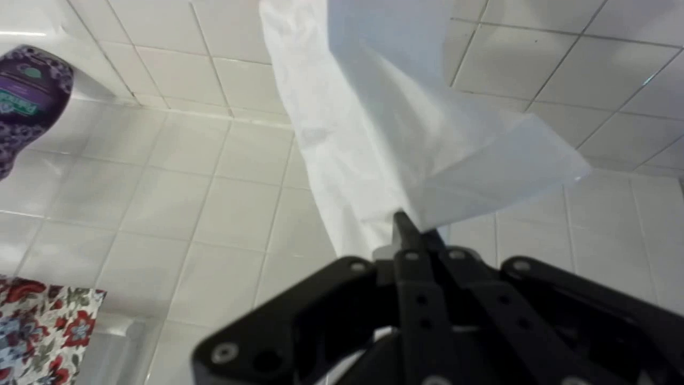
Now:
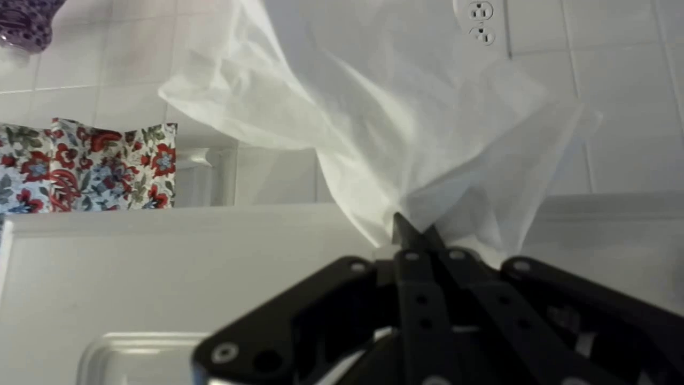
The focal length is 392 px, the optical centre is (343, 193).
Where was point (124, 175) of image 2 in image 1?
[32, 334]
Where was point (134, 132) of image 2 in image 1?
[60, 288]
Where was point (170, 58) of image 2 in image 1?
[126, 207]
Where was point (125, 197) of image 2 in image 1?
[24, 359]
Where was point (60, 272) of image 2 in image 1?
out of view
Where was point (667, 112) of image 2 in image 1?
hidden
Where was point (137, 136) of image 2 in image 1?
[61, 293]
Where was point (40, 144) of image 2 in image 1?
out of view
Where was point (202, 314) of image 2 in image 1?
out of view
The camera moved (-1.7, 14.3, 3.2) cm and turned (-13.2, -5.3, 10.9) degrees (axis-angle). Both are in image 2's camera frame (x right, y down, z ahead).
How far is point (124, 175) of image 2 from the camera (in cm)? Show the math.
In image 1: (32, 334)
Lens distortion: small
With the camera's turn undone = (32, 334) rotated by (13.2, 5.3, -10.9) degrees = (124, 279)
Parallax in y = 279 - 175 = 104 px
Pixels from centre = 279 - 193 = 86 px
Depth = (focal length × move down - pixels from centre × move ahead) / parallax = (392 × 14.3 - 86 × 3.2) / 104 = (5605.6 - 275.2) / 104 = 5330.4 / 104 = 51.3 cm
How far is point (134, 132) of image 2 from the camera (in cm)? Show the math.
In image 1: (60, 288)
Lens distortion: small
With the camera's turn undone = (60, 288) rotated by (13.2, 5.3, -10.9) degrees = (134, 237)
Parallax in y = 237 - 132 = 105 px
Pixels from centre = 237 - 193 = 44 px
Depth = (focal length × move down - pixels from centre × move ahead) / parallax = (392 × 14.3 - 44 × 3.2) / 105 = (5605.6 - 140.8) / 105 = 5464.8 / 105 = 52.0 cm
